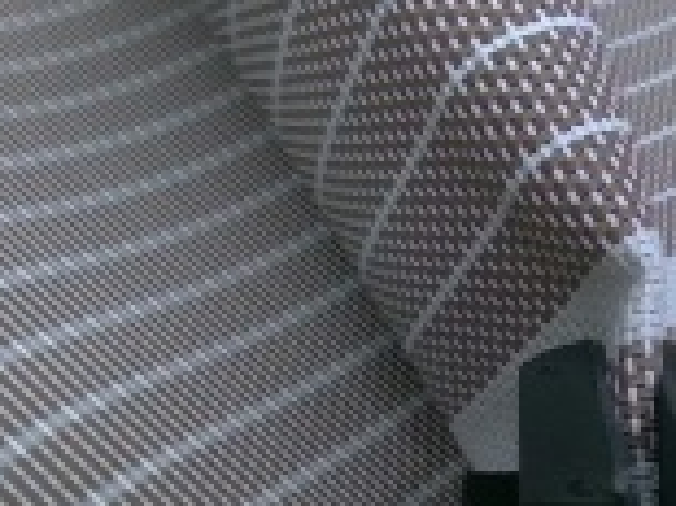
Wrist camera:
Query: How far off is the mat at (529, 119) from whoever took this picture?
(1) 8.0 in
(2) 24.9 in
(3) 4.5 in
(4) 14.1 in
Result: (3)
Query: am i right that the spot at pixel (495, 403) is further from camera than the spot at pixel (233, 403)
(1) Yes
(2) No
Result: (2)
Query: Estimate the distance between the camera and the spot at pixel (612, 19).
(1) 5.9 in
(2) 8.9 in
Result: (2)
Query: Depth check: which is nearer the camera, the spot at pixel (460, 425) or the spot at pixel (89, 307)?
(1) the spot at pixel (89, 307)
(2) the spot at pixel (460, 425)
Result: (2)
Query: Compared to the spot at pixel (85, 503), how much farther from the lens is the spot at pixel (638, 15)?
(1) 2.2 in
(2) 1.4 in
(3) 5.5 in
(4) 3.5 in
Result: (4)
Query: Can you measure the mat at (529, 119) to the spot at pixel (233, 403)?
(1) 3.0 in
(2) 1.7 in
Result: (1)
